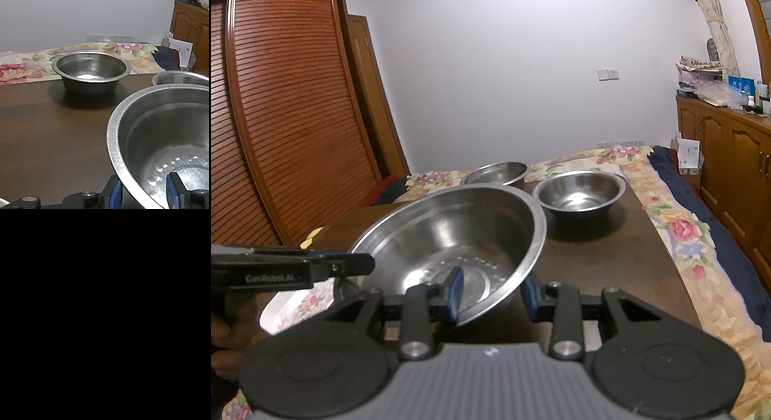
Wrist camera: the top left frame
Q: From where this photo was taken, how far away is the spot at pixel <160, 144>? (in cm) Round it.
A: Close to 23 cm.
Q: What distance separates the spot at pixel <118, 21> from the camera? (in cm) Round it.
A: Looks like 221 cm.
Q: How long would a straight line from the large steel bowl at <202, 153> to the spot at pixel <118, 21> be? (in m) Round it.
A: Somewhere around 2.11 m.
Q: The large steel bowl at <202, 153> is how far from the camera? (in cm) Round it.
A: Maybe 23 cm.
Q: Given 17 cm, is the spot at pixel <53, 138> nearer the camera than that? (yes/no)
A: No
